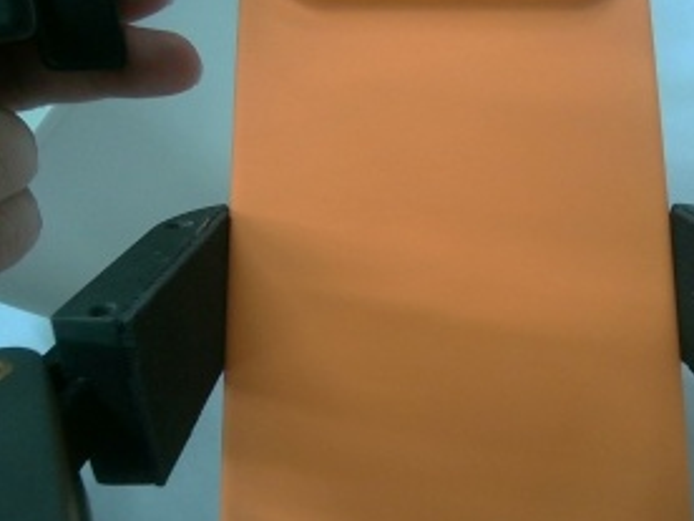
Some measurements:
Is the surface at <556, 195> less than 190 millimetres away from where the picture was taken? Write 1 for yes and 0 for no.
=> 1
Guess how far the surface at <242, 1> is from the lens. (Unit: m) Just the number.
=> 0.094
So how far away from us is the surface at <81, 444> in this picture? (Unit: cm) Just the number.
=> 7.0
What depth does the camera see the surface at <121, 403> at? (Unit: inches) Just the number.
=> 2.7
